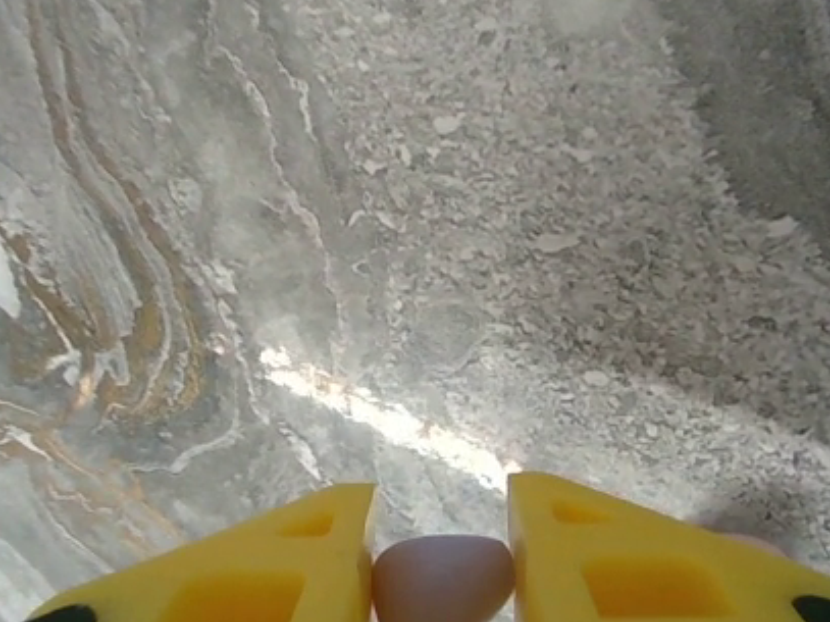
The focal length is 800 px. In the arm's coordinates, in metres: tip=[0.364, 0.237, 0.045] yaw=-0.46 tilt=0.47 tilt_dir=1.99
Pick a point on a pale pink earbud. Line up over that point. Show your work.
Pale pink earbud: at (441, 582)
Spot straight below the gripper: (442, 516)
Offset right in the image ≈ 0.001 m
Offset up in the image ≈ -0.005 m
Image right, in the arm's axes = (cos(yaw), sin(yaw)) = (cos(-0.46), sin(-0.46)) = (0.896, -0.444)
Image up, in the arm's axes = (-sin(yaw), cos(yaw)) = (0.444, 0.896)
Move = offset right × image right + offset up × image up = 0.001 × (0.896, -0.444) + (-0.005) × (0.444, 0.896) = (-0.001, -0.005) m
New position = tip + move = (0.364, 0.237) + (-0.001, -0.005) = (0.363, 0.232) m
Length of the move = √((-0.001)² + (-0.005)²) = 0.005 m
Lined up already (within 0.02 m)? 0.005 < 0.02, so yes
